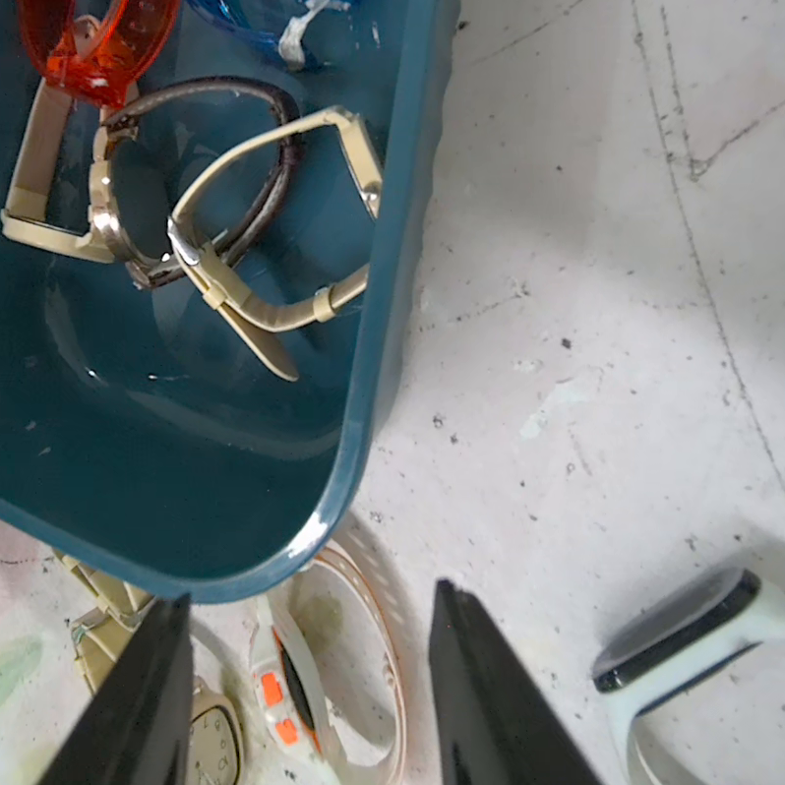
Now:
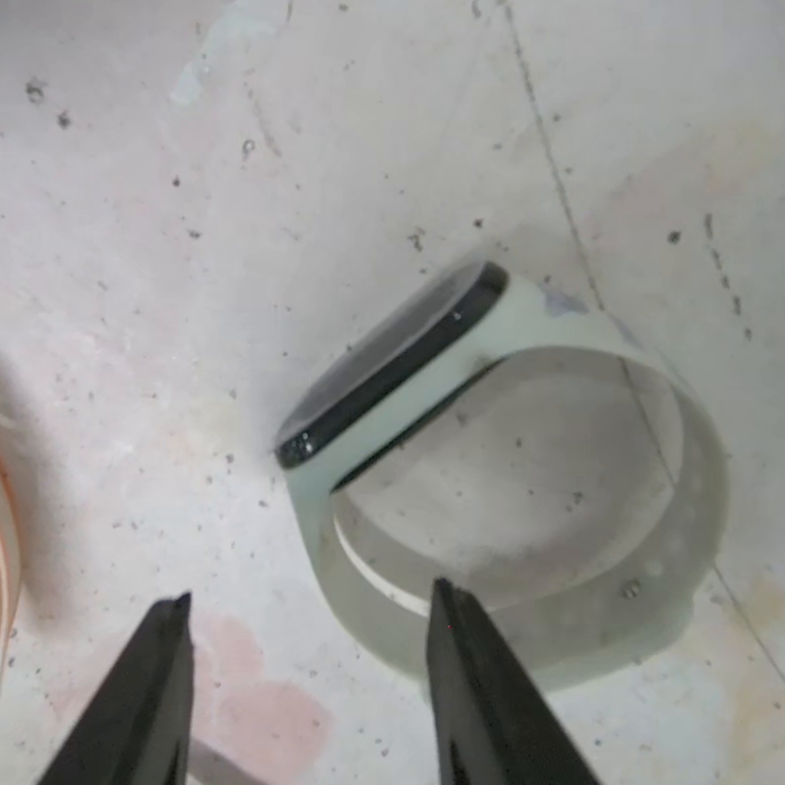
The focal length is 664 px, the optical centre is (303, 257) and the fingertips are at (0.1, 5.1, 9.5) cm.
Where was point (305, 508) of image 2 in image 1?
[613, 726]
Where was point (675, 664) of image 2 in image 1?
out of view
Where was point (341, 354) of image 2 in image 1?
[637, 615]
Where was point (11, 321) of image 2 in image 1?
[410, 555]
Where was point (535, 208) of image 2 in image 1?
[781, 532]
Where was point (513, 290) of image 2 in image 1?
[765, 593]
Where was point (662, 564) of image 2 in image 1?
out of view
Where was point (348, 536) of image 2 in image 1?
[645, 757]
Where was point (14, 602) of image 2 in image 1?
[404, 750]
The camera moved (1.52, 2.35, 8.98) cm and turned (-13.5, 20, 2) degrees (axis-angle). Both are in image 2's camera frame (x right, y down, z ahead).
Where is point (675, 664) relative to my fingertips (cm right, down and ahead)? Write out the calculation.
Match in image 1: out of view, so can't triangulate
Estimated depth ≈ 12.4 cm
Right of the camera ≈ 7.0 cm
Down from the camera ≈ 7.1 cm
From the fingertips = (right, down, depth) - fingertips = (7.0, 7.1, 12.4) - (0.1, 5.1, 9.5) = (6.9, 2.0, 2.9) cm
Between the fingers? no
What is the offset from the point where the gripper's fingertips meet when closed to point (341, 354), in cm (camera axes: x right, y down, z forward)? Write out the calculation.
Match in image 1: (637, 615)
Lens distortion: small, but non-square pixels can throw off triangulation
Estimated depth ≈ 11.7 cm
Right of the camera = (x - centre x) * depth / focal length = (341 - 303) * 11.7 / 664 = 0.7 cm
Down from the camera = (y - centre y) * depth / focal length = (354 - 257) * 11.7 / 664 = 1.7 cm
From the fingertips = (right, down, depth) - fingertips = (0.7, 1.7, 11.7) - (0.1, 5.1, 9.5) = (0.6, -3.4, 2.2) cm
Between the fingers? no
